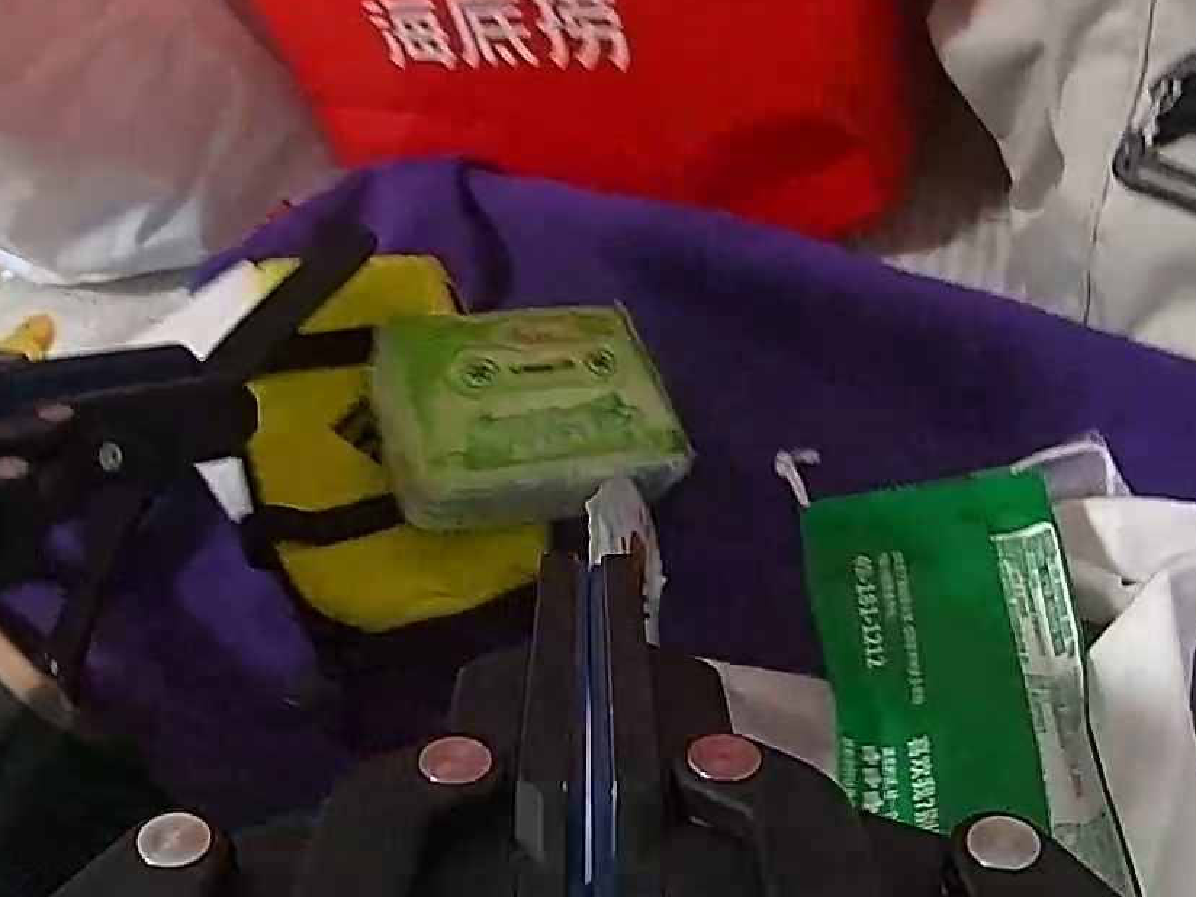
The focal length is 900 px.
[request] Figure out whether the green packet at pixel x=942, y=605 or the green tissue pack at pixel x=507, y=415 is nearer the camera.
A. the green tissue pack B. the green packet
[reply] B
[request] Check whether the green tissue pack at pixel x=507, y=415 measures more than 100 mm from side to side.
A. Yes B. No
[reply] B
